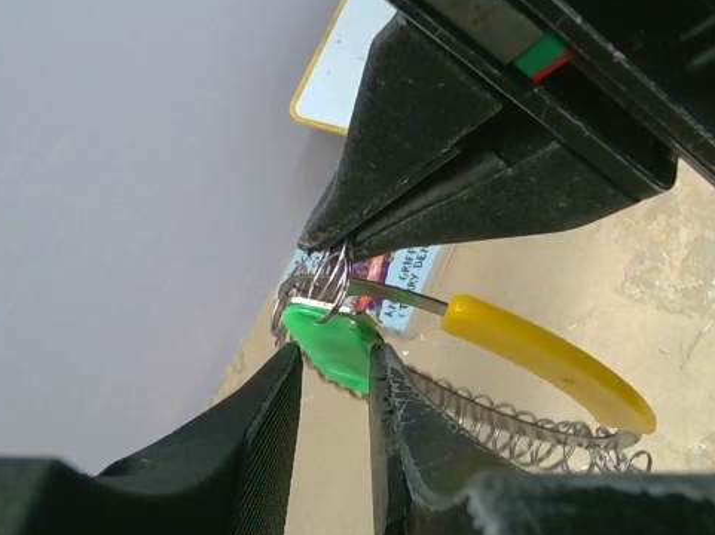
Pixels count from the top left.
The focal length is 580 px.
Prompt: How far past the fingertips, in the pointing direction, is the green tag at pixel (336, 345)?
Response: Approximately 0.5 centimeters

